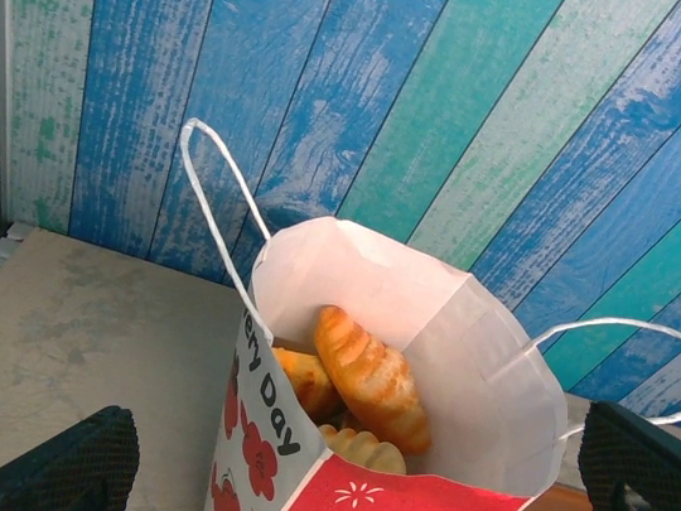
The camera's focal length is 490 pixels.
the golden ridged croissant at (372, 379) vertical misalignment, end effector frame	18 cm down
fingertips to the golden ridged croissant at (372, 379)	28 cm
